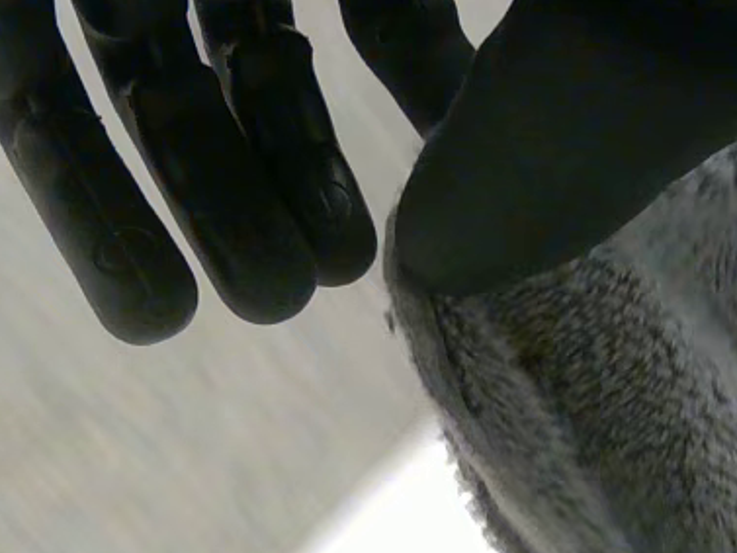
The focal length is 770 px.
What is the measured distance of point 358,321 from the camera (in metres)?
0.73

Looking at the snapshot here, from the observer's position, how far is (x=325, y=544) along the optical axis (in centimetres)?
71.5

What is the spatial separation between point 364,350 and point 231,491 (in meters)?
0.18

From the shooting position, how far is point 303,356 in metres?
0.71

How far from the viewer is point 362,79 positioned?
72.6cm

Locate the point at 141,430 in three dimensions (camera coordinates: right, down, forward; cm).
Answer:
(-19.8, 13.5, 65.8)

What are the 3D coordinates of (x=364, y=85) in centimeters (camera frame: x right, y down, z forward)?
(-0.4, -17.7, 72.7)

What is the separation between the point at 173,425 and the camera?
66.8 centimetres

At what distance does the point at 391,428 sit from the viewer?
0.74 meters

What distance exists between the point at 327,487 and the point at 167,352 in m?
0.20

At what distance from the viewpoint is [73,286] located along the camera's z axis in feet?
2.09

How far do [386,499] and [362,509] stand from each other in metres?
0.03

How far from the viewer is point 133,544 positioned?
658 mm

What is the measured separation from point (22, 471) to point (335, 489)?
0.28 metres

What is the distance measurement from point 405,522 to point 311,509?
102mm

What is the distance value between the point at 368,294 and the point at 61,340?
278 millimetres

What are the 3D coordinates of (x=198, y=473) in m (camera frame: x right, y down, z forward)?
(-0.153, 0.178, 0.677)

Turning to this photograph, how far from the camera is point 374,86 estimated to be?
731 millimetres
